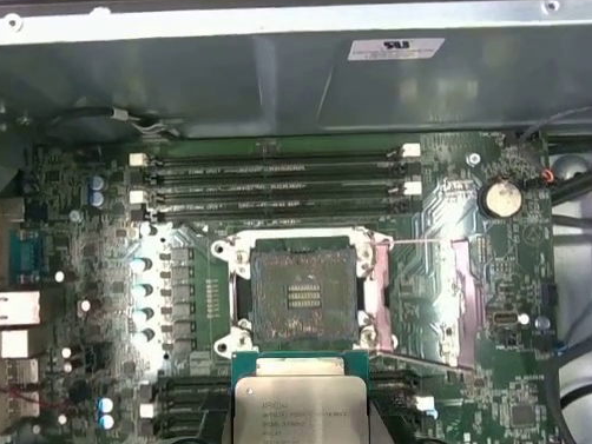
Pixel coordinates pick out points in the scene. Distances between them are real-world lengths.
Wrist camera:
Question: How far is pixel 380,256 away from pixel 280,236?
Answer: Estimated: 5.8 cm.

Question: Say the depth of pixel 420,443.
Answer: Close to 11.1 cm.

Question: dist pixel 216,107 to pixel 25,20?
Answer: I'd say 10.3 cm.

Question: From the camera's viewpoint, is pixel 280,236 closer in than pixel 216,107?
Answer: nope

